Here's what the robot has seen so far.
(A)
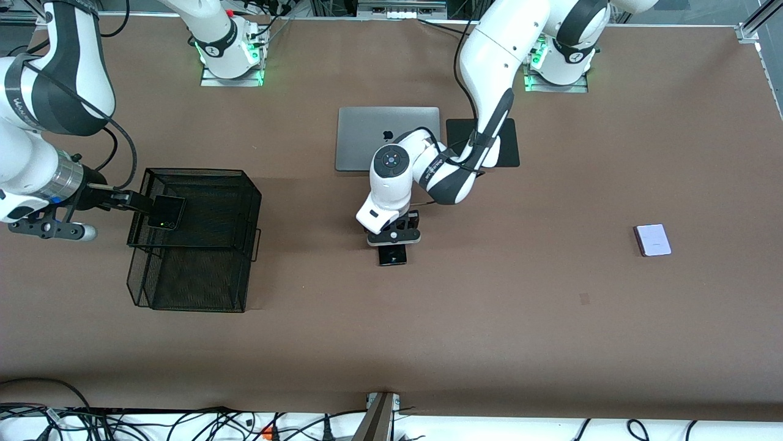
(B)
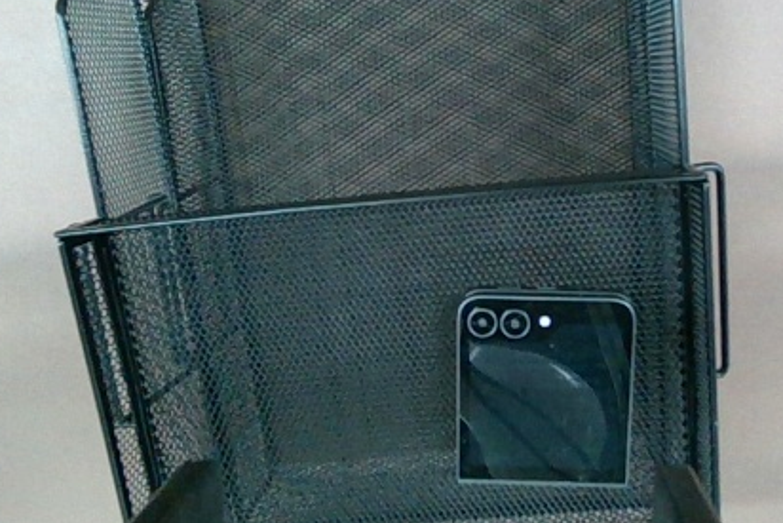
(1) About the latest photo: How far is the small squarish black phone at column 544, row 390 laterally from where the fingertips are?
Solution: right: 3.3 centimetres
